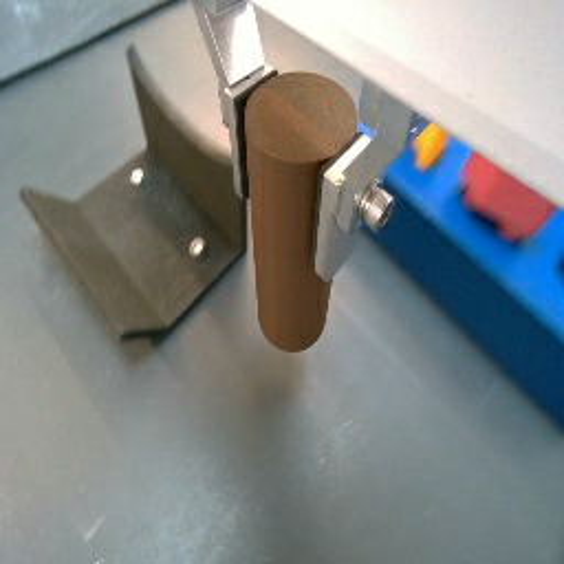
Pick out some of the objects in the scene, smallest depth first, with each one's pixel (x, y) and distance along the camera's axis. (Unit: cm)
1. red block: [518, 212]; 21.3 cm
2. blue box: [510, 296]; 21.5 cm
3. yellow block: [430, 144]; 24.7 cm
4. black metal bracket: [148, 241]; 26.1 cm

